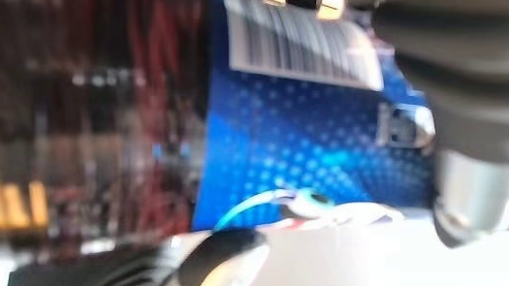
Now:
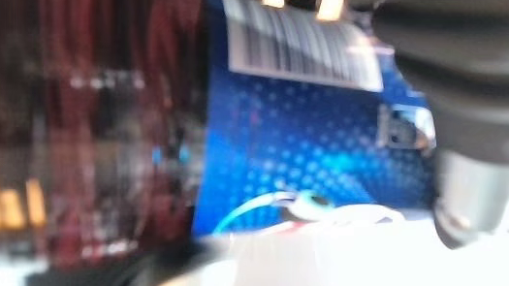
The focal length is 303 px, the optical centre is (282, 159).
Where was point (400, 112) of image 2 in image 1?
moved
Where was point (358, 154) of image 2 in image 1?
moved
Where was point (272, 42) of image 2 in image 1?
moved
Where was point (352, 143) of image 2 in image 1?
moved
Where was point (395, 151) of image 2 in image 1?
moved
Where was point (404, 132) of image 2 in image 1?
moved
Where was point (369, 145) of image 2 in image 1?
moved
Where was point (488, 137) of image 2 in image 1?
on the gripper
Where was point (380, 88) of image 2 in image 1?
moved
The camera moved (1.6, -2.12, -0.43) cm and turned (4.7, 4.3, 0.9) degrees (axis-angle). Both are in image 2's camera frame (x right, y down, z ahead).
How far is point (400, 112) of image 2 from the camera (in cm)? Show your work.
Same point in image 1: it moved, so can't triangulate
Depth ≈ 8.0 cm
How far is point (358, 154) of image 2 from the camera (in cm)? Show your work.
Same point in image 1: it moved, so can't triangulate
Depth ≈ 7.7 cm
